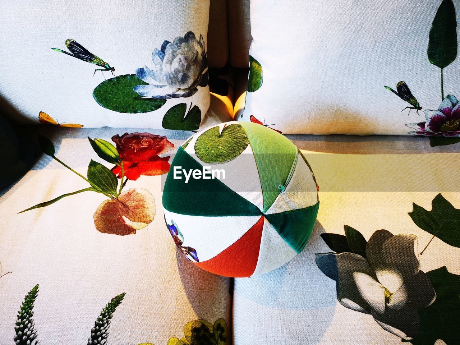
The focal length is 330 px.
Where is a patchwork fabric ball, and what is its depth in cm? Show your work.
Location: (240, 200)
Edges: (183, 143), (295, 254)
Size in the image = √((295 − 183)² + (254 − 143)²) = 158 px
Actual size ≈ 27.0 cm
Distance = focal length × actual size / size in the image = 330 × 27.0 / 158 = 56.4 cm
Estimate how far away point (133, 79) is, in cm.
78.6
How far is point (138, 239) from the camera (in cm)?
73.0
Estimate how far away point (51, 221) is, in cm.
75.8
